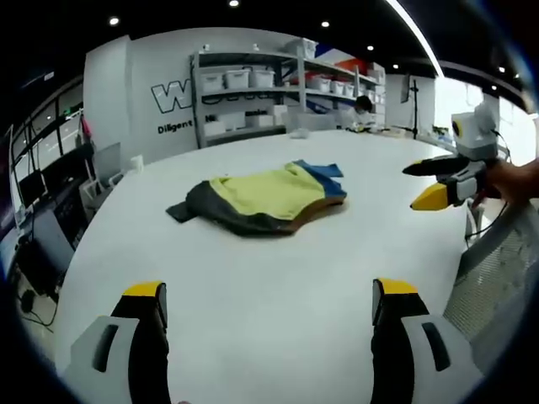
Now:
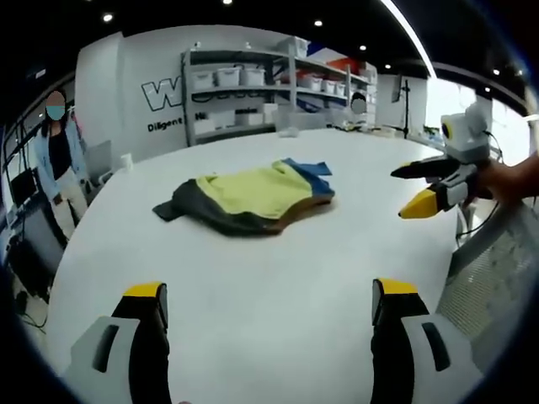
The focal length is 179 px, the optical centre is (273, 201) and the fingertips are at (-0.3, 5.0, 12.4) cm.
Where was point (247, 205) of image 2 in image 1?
[260, 206]
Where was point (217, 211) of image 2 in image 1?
[231, 212]
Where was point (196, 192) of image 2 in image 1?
[210, 193]
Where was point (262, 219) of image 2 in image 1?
[276, 220]
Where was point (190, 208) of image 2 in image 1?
[204, 209]
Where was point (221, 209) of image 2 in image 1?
[235, 210]
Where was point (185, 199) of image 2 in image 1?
[199, 201]
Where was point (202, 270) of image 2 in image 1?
[215, 270]
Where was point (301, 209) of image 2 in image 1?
[315, 210]
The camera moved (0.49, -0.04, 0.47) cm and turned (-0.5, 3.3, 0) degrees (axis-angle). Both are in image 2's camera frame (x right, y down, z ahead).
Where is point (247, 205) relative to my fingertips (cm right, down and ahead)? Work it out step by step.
In image 1: (260, 206)
Lens distortion: small
Without the rotation = (260, 206) rotated by (0.5, -3.3, 0) degrees = (250, 204)
Parallax in x = 250 - 247 = 3 px, too small to triangulate
Depth ≈ 33.2 cm
Right of the camera = (x - centre x) · depth / focal length = (247 - 273) · 33.2 / 179 = -4.8 cm
Down from the camera = (y - centre y) · depth / focal length = (205 - 201) · 33.2 / 179 = 0.7 cm
Offset = (right, down, depth) - fingertips = (-4.8, 0.7, 33.2) - (-0.3, 5.0, 12.4) = (-4.5, -4.3, 20.8) cm
Is that point where the fingertips would close? no
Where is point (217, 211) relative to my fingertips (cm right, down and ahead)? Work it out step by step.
In image 1: (231, 212)
Lens distortion: small
Without the rotation = (231, 212) rotated by (0.5, -3.3, 0) degrees = (220, 211)
Parallax in x = 220 - 217 = 3 px, too small to triangulate
Depth ≈ 30.4 cm
Right of the camera ≈ -9.7 cm
Down from the camera ≈ 1.8 cm
Offset = (right, down, depth) - fingertips = (-9.7, 1.8, 30.4) - (-0.3, 5.0, 12.4) = (-9.4, -3.2, 18.0) cm
Is that point where the fingertips would close? no
